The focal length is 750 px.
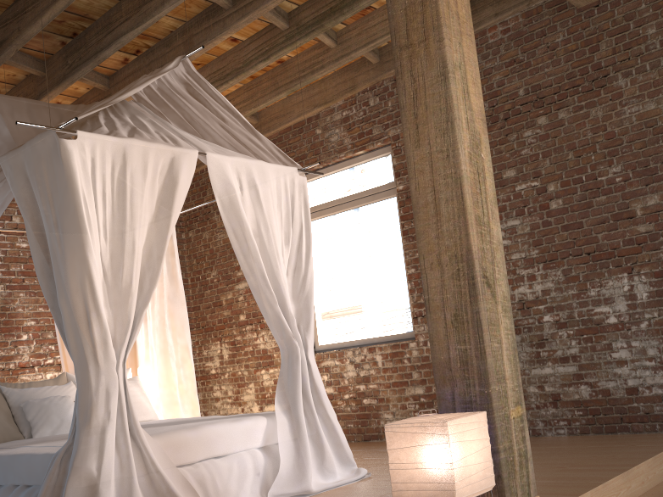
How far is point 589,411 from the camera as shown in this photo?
551 centimetres

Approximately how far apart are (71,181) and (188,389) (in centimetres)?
267

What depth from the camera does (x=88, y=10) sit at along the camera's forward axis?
552cm

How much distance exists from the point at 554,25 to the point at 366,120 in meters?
1.89

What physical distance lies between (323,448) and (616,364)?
7.55 ft

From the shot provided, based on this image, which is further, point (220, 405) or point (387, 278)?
point (220, 405)

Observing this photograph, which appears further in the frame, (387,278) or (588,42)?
(387,278)

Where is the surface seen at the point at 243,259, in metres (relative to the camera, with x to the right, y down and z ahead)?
(-0.54, 0.07, 4.62)

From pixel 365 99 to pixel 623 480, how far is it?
14.0ft

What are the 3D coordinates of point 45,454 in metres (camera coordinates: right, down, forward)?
(-1.51, 1.09, 3.91)

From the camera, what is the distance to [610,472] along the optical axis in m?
3.97

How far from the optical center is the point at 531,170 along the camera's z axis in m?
5.92

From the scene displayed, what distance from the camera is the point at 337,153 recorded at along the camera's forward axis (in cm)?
725

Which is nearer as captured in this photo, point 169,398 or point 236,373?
point 169,398

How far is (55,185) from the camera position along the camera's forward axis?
3818mm

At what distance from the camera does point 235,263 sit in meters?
8.16

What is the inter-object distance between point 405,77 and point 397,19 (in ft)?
0.92

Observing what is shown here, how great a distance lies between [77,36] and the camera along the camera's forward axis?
19.1ft

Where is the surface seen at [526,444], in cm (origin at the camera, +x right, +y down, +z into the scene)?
(88, 88, 329)

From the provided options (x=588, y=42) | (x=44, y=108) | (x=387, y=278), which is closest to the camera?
(x=44, y=108)

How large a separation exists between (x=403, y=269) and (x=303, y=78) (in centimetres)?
191

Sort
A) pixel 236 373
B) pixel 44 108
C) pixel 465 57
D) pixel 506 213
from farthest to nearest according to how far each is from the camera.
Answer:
1. pixel 236 373
2. pixel 506 213
3. pixel 44 108
4. pixel 465 57

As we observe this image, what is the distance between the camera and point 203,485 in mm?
4089
